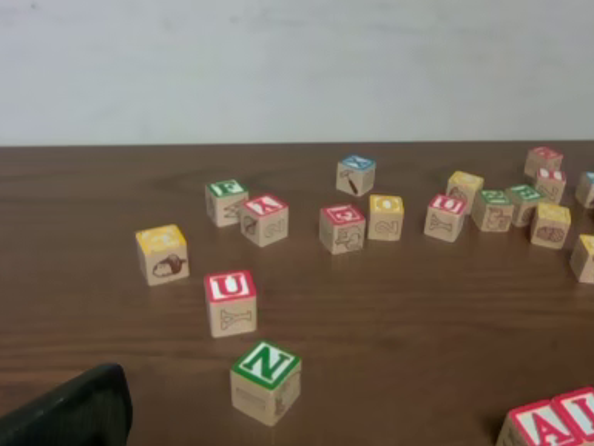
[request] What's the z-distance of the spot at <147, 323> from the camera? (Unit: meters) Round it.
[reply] It's roughly 0.36 meters from the lens.
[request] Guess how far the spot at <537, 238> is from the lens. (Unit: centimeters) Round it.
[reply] Around 44 centimeters.
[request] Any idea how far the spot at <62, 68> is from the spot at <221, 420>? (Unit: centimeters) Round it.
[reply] Around 43 centimeters.
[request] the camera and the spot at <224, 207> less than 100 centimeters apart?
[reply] Yes.
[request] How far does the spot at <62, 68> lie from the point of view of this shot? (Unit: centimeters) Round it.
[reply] I'd say 55 centimeters.
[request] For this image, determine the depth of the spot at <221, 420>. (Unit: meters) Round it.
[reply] Looks like 0.29 meters.
